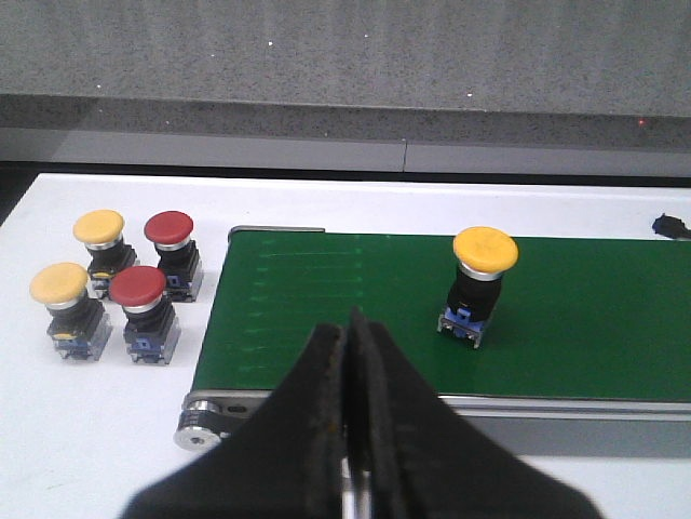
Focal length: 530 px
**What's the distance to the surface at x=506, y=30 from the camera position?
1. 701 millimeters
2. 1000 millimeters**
1

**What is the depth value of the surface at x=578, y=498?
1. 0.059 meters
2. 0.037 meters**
1

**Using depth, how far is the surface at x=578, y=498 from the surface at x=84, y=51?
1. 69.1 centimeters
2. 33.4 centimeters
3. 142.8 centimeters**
1

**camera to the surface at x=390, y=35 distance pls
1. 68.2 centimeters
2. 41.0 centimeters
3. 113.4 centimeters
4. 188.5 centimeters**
1

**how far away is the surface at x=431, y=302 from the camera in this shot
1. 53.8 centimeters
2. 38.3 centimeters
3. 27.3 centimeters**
2

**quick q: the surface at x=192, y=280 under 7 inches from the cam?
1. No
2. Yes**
1

